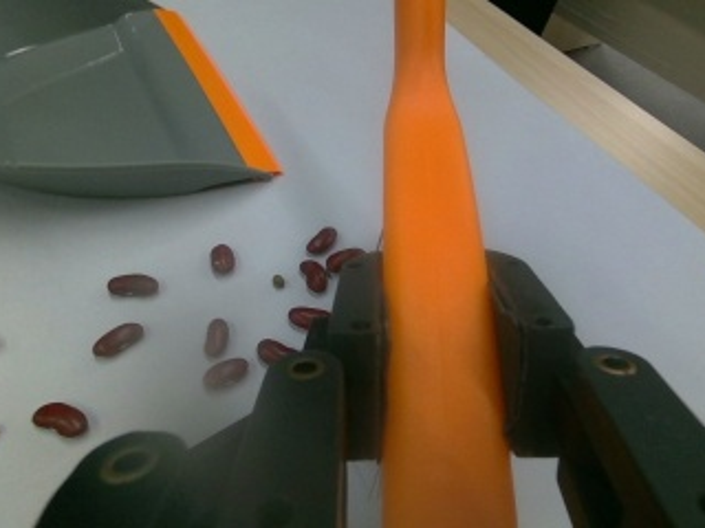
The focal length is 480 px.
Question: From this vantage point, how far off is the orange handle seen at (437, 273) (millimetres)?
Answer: 85 mm

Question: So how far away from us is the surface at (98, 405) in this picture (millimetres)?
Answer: 158 mm

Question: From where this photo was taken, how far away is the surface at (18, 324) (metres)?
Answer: 0.17 m

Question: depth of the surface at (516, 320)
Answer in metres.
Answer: 0.07 m

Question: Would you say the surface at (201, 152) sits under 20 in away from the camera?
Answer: Yep

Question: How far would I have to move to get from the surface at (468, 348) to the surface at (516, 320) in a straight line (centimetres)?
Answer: 1 cm

